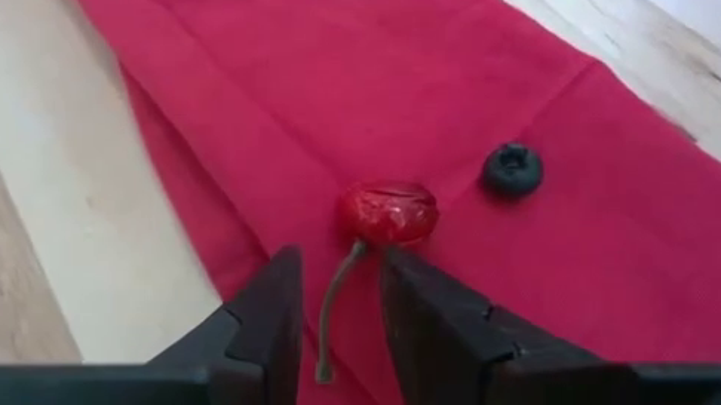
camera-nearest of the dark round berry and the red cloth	The dark round berry
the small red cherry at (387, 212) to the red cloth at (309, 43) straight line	6.8 centimetres
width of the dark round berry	1.5 centimetres
